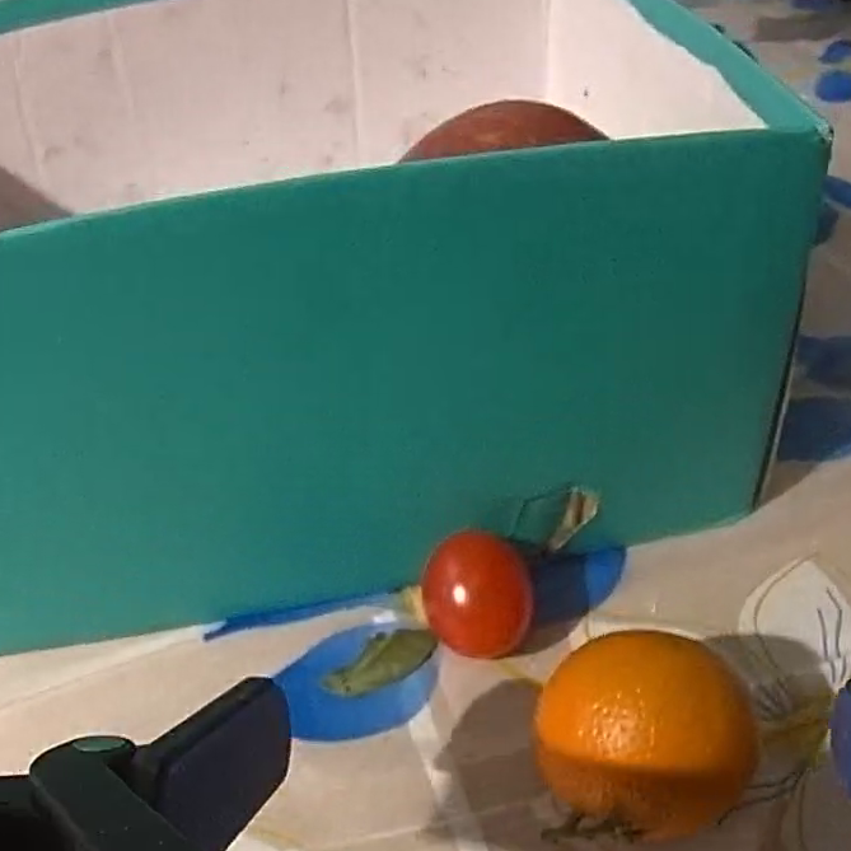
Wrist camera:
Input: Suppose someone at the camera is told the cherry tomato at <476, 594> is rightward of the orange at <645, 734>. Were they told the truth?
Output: No
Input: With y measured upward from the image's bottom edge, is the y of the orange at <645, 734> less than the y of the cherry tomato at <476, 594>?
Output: Yes
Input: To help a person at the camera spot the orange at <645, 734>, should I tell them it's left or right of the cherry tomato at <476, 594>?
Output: Right
